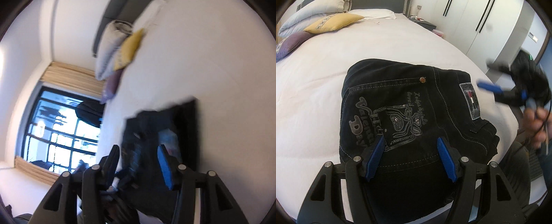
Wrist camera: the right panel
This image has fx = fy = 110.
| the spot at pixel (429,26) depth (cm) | 123.1 |
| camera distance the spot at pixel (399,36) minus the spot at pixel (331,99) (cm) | 24.9 |
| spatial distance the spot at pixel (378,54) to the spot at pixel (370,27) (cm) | 45.1 |
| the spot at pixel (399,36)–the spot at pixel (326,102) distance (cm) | 44.6 |
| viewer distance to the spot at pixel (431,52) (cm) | 34.8 |
